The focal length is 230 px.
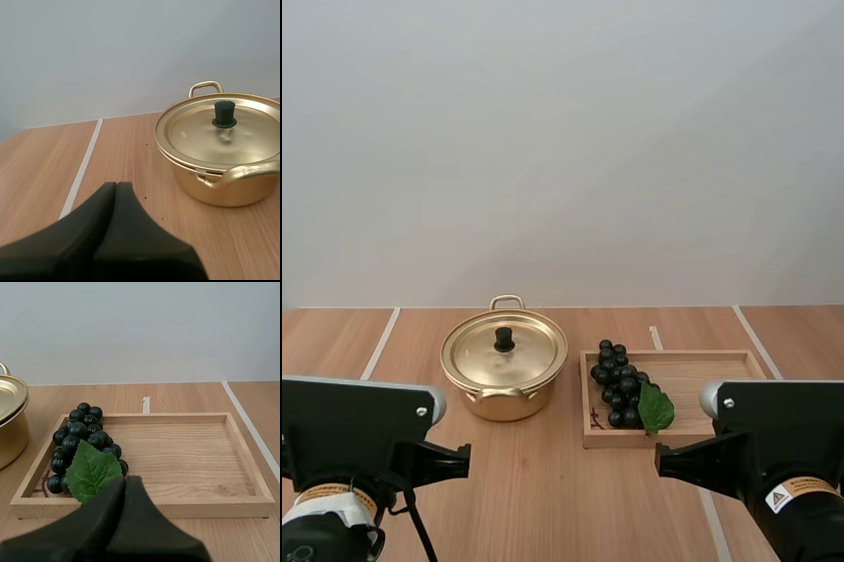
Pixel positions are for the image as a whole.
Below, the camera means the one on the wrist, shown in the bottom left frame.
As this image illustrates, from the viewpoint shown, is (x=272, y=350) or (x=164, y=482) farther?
(x=272, y=350)

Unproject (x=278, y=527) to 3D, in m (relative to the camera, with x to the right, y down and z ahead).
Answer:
(0.138, 0.105, 0.213)

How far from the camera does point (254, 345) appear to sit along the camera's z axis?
42.8cm

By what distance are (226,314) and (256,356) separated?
0.110 m

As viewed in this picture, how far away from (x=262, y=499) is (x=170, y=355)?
12.58 inches

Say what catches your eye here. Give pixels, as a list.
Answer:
- grapes (82, 436)

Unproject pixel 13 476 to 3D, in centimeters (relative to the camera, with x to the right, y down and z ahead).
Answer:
(-15.9, 6.9, 29.1)

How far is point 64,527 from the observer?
0.204 feet

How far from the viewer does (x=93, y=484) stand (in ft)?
0.728

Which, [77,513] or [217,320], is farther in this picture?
[217,320]

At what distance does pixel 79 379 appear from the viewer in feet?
1.601

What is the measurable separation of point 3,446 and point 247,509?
0.288m

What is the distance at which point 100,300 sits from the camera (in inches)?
15.57

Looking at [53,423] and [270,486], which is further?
[53,423]

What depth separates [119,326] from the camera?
1.378 feet

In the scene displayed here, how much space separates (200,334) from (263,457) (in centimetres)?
25.6

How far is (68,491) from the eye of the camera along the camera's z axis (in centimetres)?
23.2

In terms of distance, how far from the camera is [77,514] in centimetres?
7.4
